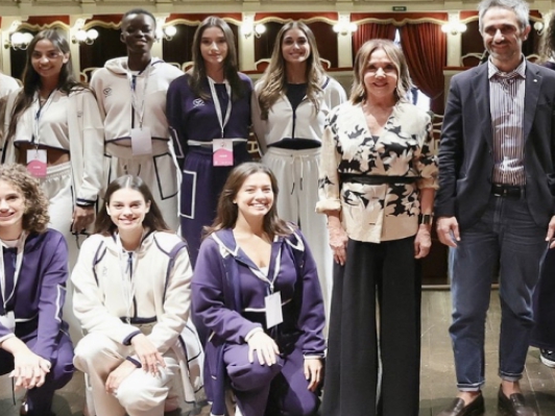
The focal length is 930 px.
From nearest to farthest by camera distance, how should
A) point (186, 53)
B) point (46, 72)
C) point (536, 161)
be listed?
point (536, 161)
point (46, 72)
point (186, 53)

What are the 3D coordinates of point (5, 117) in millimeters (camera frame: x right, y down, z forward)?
(-1306, -441, 4611)

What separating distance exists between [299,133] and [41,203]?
1299mm

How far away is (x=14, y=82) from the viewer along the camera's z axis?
4.75m

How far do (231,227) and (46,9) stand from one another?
10.7m

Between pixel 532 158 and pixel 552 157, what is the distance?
0.13 metres

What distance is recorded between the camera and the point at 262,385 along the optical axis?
3.73m

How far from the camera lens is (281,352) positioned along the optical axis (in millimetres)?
3934

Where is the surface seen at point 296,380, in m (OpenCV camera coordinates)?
(0.08, 0.70, 3.85)

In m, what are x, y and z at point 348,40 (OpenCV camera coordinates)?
(1.35, -3.18, 17.46)

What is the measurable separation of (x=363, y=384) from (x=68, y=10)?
38.7 ft

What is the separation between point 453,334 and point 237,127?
1.54 meters

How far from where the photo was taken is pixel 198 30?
4.53 metres

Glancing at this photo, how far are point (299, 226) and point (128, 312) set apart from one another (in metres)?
1.10

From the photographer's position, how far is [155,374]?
3.86 metres

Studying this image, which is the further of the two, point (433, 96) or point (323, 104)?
point (433, 96)

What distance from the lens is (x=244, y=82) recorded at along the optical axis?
15.2 feet

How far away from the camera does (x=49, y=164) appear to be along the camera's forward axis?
4.62 metres

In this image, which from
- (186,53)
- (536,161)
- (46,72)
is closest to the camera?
(536,161)

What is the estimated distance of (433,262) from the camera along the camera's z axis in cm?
696

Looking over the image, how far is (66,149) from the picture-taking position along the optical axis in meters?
4.62

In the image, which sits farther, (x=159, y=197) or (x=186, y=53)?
(x=186, y=53)

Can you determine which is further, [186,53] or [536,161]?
[186,53]
